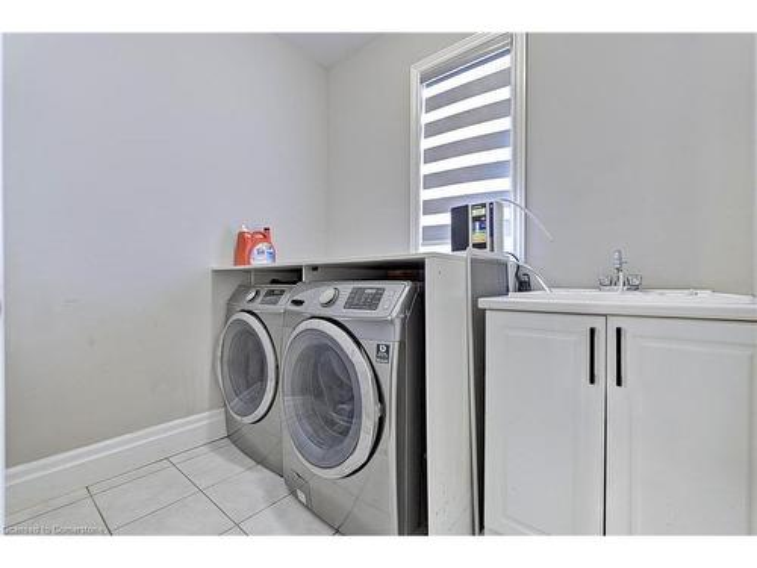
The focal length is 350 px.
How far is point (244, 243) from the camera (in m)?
2.033
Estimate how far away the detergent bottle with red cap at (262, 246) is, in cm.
207.0
